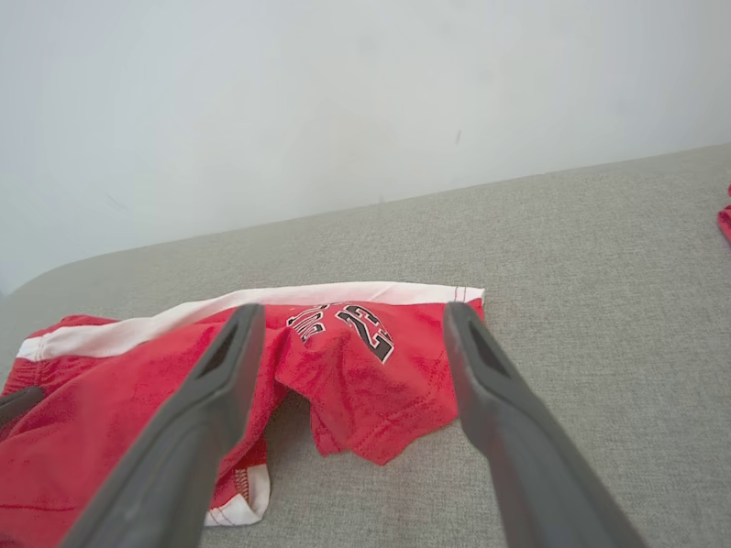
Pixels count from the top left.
> how about the spot at pixel [449, 495], is it farther than 9 cm from the camera
yes
> What's the camera depth reading for the spot at pixel [605, 197]? Measure in cm. Roughly is fine. Number only.
33
> How distant is the spot at pixel [449, 495] from the spot at pixel [280, 129]? Measure in cm. Roughly is fine. Number only.
51
> What is the depth value of the spot at pixel [95, 224]? Measure in cm. Roughly is fine. Number only.
76
> Need the farther of the spot at pixel [509, 424] and the spot at pixel [663, 512] from the camera.
spot at pixel [663, 512]
> What's the spatial distance between the spot at pixel [509, 424] and the spot at pixel [663, 512]? Measure in cm. Roughly is fine. Number only.
14
> How far off is the spot at pixel [605, 197] from the spot at pixel [95, 224]? Measure in cm. Roughly is fine. Number only.
77
